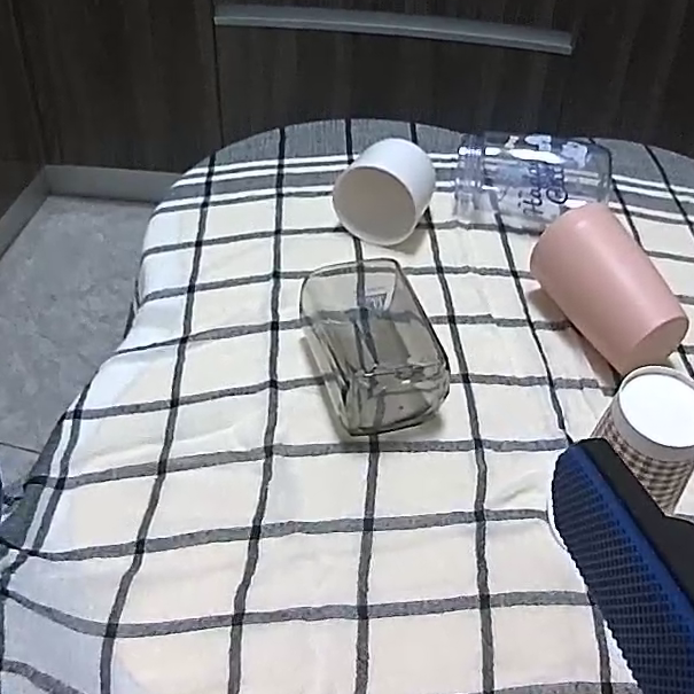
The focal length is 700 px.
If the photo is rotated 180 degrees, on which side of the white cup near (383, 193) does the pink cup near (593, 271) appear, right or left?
left
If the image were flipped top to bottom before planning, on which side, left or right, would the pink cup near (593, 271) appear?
right
